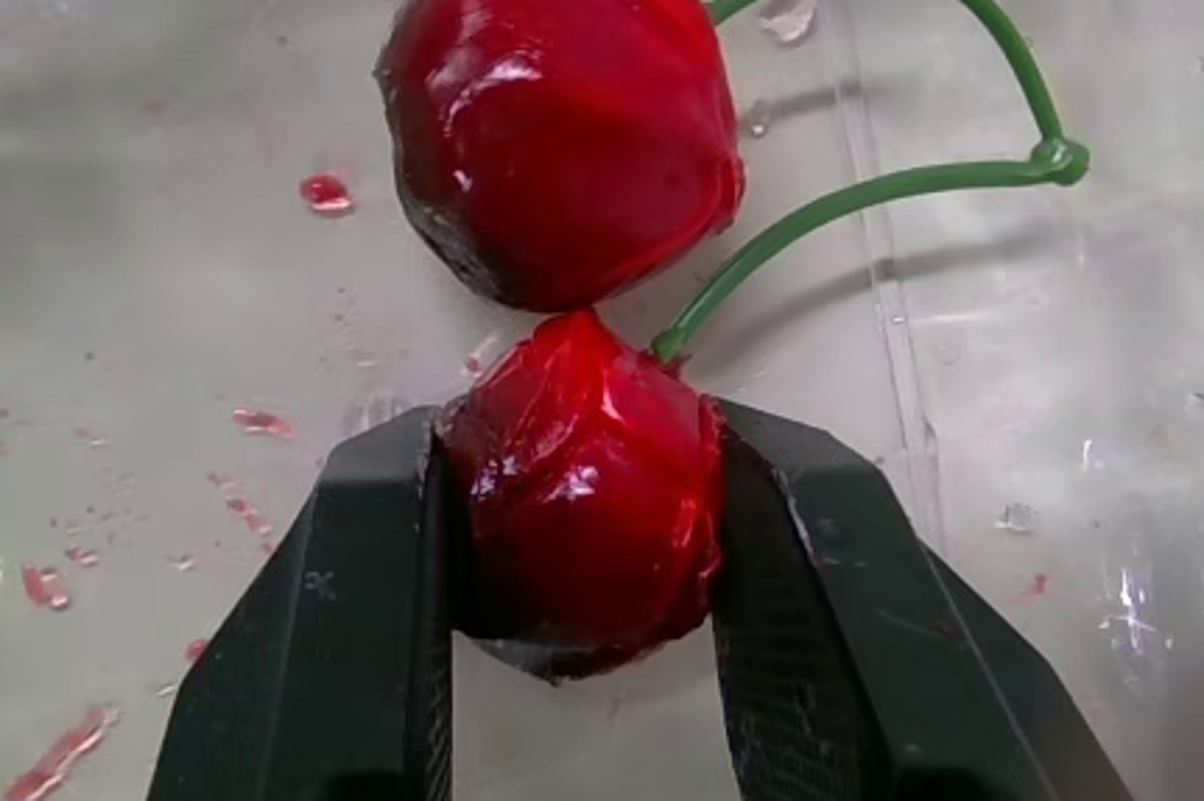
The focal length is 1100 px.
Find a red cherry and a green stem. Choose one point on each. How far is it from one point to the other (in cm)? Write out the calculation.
Red cherry: at (560, 110), depth ≈ 8.3 cm
Green stem: at (1062, 160), depth ≈ 11.0 cm
Offset across the image ≈ 5.3 cm
Depth offset = 11.0 − 8.3 = 2.7 cm
Total distance = √(offset across the image² + depth offset²) = √(5.3² + 2.7²) = 5.9 cm
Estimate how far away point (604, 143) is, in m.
0.084
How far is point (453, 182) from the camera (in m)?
0.086
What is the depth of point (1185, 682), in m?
0.114
